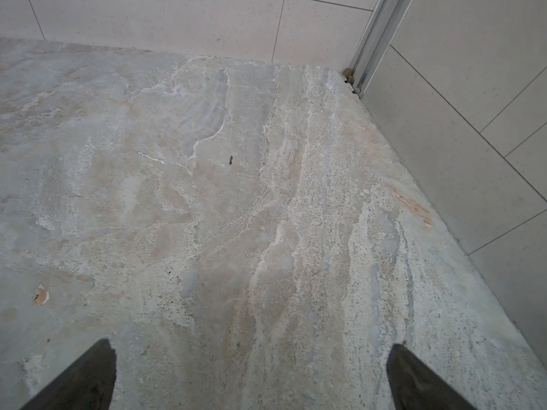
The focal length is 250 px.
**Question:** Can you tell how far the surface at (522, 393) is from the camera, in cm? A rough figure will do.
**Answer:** 18

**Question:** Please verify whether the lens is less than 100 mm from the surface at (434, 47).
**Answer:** no

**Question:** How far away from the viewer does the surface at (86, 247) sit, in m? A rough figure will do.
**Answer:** 0.17

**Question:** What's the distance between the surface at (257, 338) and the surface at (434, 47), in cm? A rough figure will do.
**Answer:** 37

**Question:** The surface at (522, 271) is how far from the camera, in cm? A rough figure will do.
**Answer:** 25

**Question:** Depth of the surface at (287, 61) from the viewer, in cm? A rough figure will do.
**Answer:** 40

